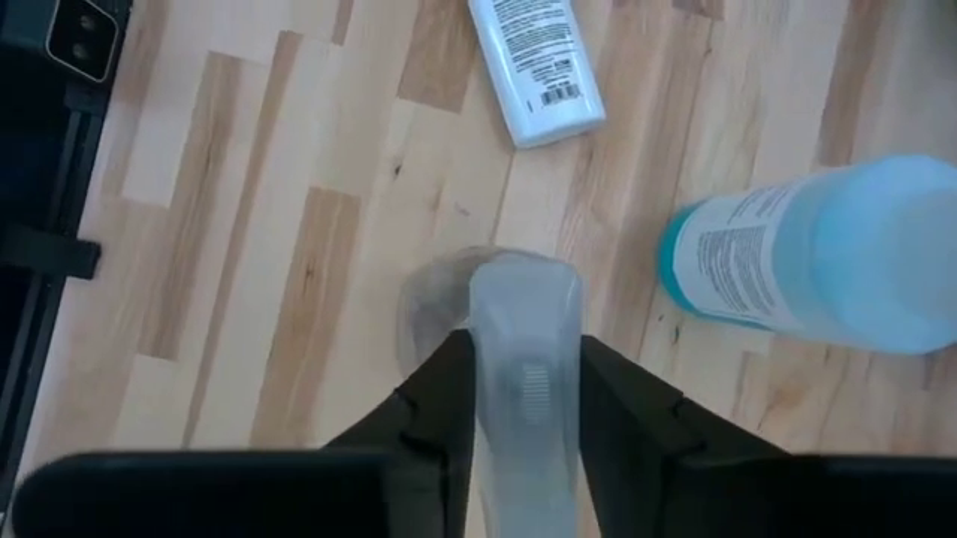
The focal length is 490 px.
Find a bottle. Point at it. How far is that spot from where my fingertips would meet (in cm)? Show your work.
Where the fingertips would meet: at (525, 354), depth: about 10.9 cm
Bottle: at (812, 259), depth: about 20.5 cm
Forward = object depth - fingertip depth = 20.5 - 10.9 = 9.6 cm
Right of the fingertips: about 13.2 cm
Down from the fingertips: about -2.4 cm
Distance = sqrt(forward^2 + right^2 + down^2) = sqrt(9.6^2 + 13.2^2 + (-2.4)^2) = 16.5 cm
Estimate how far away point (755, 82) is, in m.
0.36
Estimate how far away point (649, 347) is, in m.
0.35
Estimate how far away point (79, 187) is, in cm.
32.2
